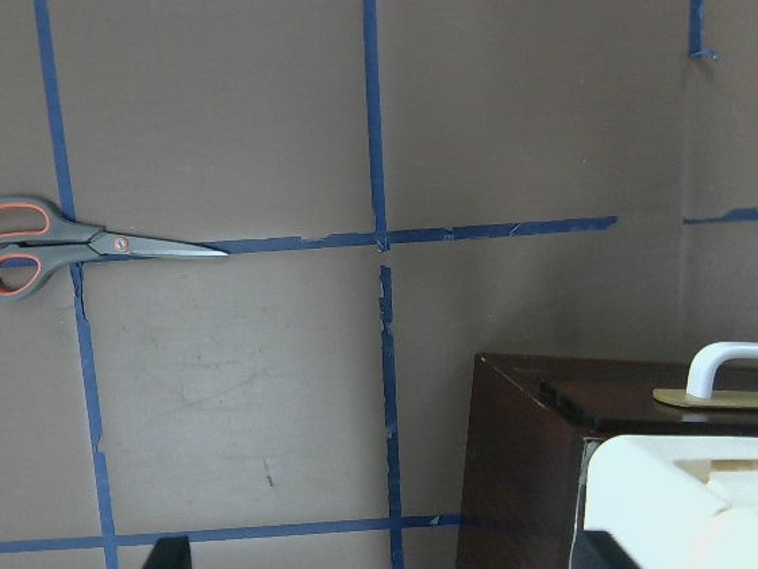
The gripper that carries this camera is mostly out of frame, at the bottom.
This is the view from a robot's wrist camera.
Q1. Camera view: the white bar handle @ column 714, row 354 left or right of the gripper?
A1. From what I can see, right.

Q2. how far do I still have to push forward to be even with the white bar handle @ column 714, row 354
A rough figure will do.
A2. I'd say 18 cm.

